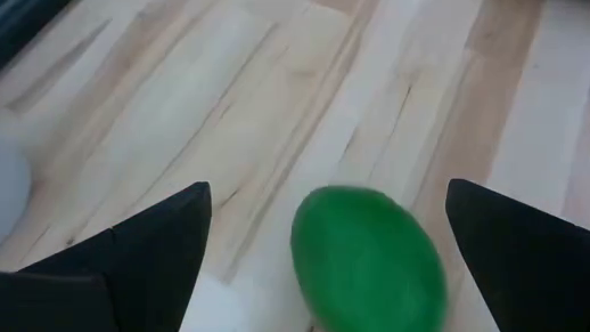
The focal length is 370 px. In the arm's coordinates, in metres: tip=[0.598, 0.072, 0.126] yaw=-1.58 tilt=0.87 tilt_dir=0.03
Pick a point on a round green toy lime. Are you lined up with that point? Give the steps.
Round green toy lime: pixel (366, 259)
Spot straight below the gripper: (324, 245)
Offset right in the image ≈ 0.017 m
Offset up in the image ≈ -0.007 m
Image right, in the arm's axes = (cos(yaw), sin(yaw)) = (cos(-1.58), sin(-1.58)) = (-0.009, -1.000)
Image up, in the arm's axes = (-sin(yaw), cos(yaw)) = (1.000, -0.009)
Move = offset right × image right + offset up × image up = 0.017 × (-0.009, -1.000) + (-0.007) × (1.000, -0.009) = (-0.007, -0.017) m
Target = tip + move = (0.598, 0.072) + (-0.007, -0.017) = (0.591, 0.055) m
Length of the move = √((-0.007)² + (-0.017)²) = 0.018 m
Lined up (within 0.02 m)? 0.018 < 0.02, so yes
